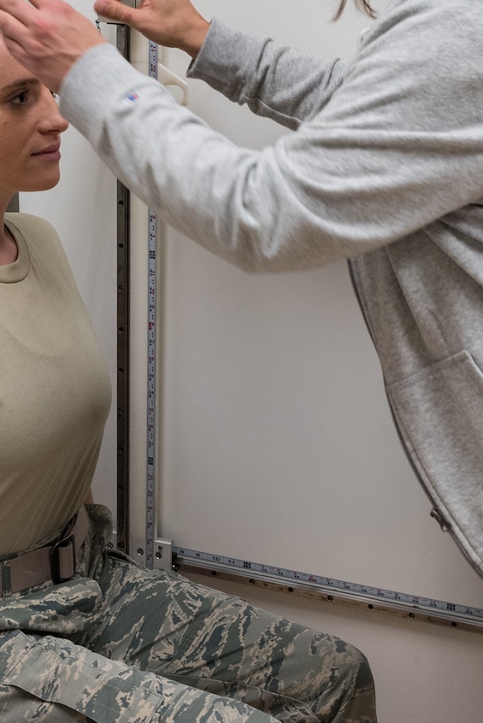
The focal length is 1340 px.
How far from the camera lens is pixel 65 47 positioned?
1345 mm

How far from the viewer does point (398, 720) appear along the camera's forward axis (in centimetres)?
209

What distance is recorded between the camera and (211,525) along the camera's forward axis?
6.99 ft

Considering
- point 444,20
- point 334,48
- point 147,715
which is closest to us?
point 444,20

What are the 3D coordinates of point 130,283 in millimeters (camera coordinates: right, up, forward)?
(-173, 121, 2088)

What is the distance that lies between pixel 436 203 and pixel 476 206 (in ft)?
0.21

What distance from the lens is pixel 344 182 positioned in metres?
1.21

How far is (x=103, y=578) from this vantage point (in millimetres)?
1861

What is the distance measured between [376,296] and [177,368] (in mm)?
756

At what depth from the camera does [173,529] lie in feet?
7.11

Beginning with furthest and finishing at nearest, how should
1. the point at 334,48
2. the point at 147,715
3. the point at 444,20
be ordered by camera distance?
the point at 334,48 → the point at 147,715 → the point at 444,20

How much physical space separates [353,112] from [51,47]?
1.08 ft

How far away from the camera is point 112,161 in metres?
1.32

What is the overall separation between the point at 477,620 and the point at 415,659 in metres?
0.13

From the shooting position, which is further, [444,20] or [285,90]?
[285,90]

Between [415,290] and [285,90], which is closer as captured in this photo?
[415,290]

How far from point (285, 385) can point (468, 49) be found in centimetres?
90

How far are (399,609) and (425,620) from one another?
0.04 metres

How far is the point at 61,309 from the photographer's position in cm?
174

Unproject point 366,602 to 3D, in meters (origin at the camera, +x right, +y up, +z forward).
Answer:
(0.19, -0.37, 2.04)

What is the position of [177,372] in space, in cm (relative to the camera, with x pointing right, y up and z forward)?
(-10, -2, 209)

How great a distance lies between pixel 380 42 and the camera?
1240 millimetres

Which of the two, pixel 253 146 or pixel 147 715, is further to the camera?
pixel 253 146
